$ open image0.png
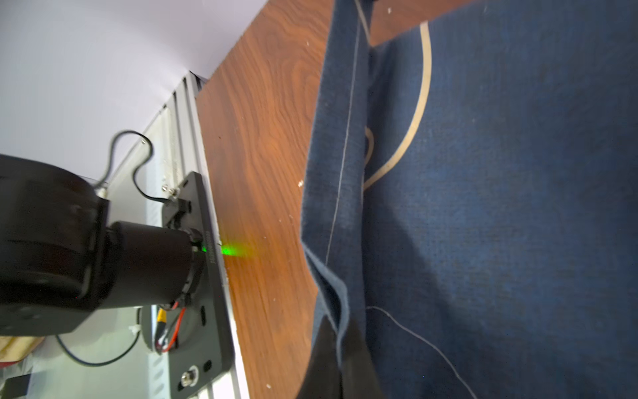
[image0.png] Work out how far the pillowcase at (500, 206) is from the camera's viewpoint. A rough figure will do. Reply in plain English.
About 0.10 m.
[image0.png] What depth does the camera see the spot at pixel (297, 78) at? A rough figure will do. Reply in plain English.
About 0.22 m.
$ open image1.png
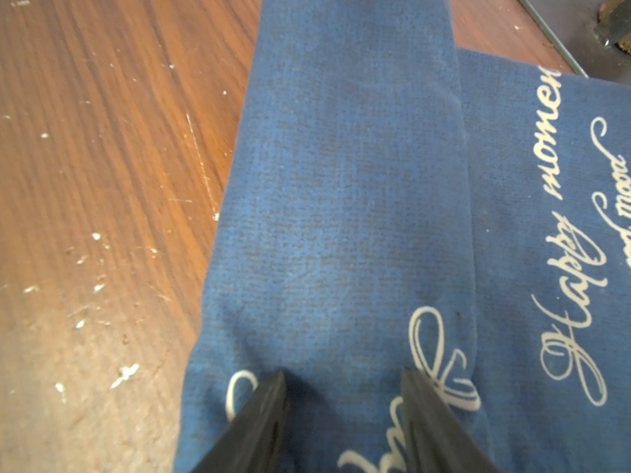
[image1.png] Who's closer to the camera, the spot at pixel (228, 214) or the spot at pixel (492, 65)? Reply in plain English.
Should be the spot at pixel (228, 214).
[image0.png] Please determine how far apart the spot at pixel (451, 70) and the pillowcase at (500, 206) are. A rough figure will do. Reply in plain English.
Somewhere around 0.07 m.
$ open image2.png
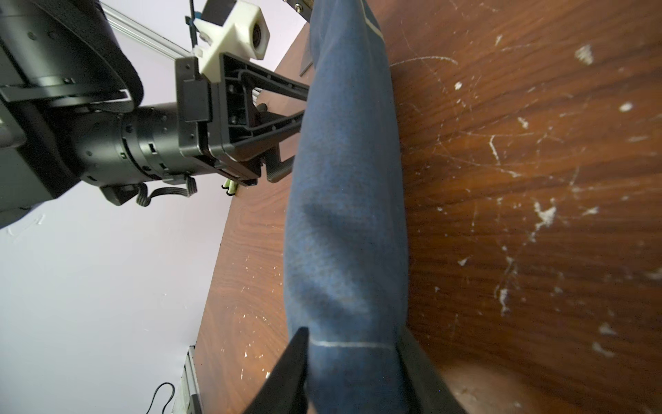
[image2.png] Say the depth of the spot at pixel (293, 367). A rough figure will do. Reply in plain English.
0.07 m.
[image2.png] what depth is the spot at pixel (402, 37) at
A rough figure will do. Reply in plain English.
0.19 m.
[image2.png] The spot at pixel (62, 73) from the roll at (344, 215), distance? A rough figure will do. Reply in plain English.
It's about 0.22 m.
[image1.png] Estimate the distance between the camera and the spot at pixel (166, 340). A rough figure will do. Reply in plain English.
Estimated at 0.11 m.
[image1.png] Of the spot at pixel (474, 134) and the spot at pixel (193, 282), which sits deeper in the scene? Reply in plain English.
My answer is the spot at pixel (474, 134).
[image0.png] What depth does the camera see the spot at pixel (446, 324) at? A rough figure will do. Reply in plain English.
About 0.10 m.
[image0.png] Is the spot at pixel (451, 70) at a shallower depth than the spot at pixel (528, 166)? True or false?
False
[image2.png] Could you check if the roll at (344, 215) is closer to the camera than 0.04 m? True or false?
False
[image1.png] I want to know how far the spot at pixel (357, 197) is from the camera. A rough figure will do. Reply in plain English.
Maybe 0.11 m.
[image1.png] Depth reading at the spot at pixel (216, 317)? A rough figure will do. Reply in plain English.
It's 0.10 m away.
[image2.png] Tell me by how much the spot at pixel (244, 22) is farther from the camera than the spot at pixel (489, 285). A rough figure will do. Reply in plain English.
Estimated 0.10 m.
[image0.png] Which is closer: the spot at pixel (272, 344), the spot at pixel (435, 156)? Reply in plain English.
The closer one is the spot at pixel (435, 156).
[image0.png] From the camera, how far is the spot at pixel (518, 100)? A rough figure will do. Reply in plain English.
It's roughly 0.11 m from the lens.
